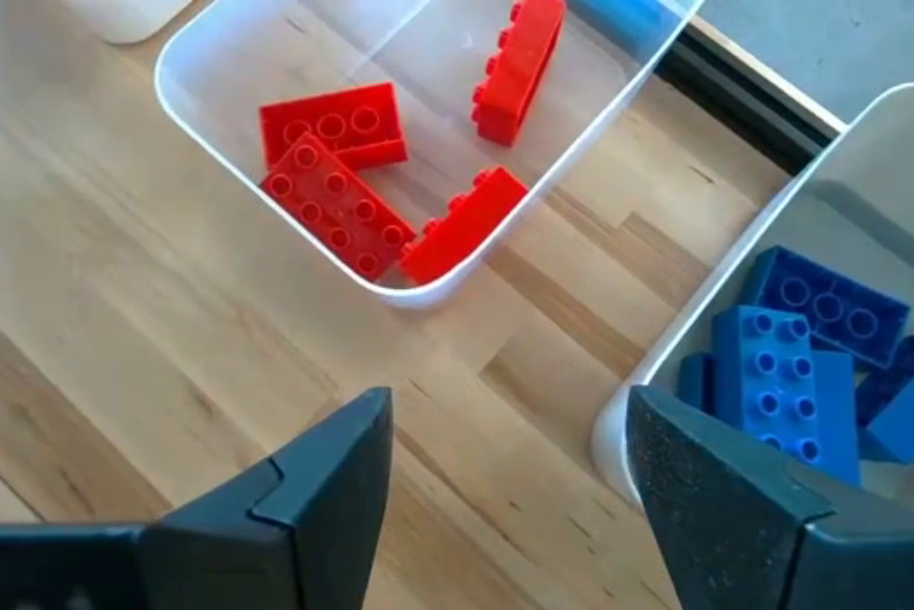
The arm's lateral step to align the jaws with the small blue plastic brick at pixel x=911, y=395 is 17.5cm right.
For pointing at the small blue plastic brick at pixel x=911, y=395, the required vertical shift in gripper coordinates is down.
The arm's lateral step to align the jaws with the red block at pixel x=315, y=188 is 7.4cm left.
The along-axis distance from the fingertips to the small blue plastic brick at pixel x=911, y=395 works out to 10.8cm.
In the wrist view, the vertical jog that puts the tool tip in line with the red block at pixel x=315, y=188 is 2.2cm up.
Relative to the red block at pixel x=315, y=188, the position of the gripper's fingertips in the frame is lower.
